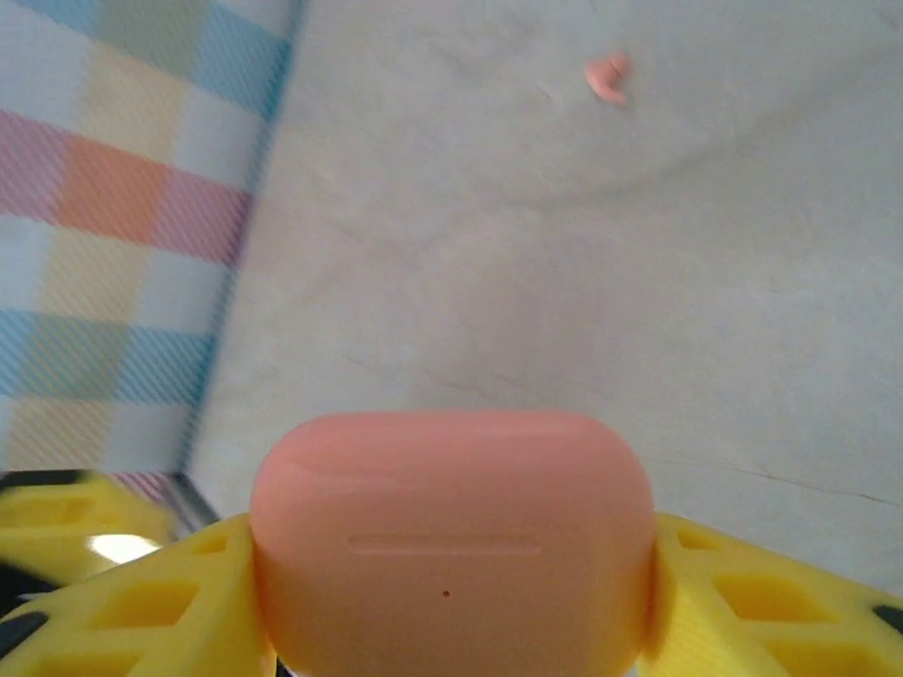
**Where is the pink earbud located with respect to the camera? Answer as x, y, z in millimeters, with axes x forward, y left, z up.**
(304, -90, 146)

